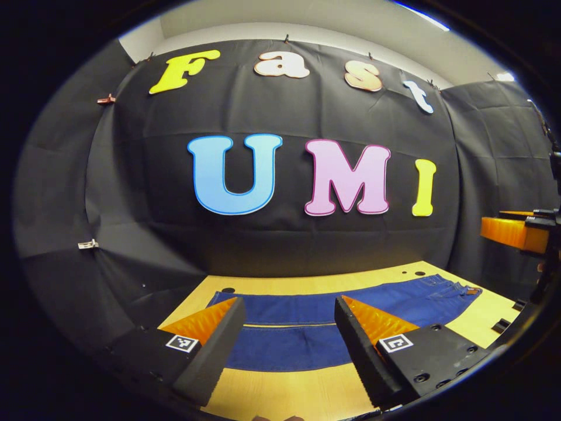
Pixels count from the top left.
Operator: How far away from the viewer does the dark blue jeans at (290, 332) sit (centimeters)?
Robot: 41.0
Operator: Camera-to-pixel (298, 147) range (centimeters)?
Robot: 64.5
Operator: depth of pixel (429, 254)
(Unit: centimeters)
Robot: 78.2
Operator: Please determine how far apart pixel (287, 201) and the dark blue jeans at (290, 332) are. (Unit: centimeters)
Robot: 49.8
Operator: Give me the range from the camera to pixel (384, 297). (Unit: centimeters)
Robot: 55.7
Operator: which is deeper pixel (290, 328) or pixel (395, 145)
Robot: pixel (395, 145)
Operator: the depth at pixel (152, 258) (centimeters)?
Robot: 67.2
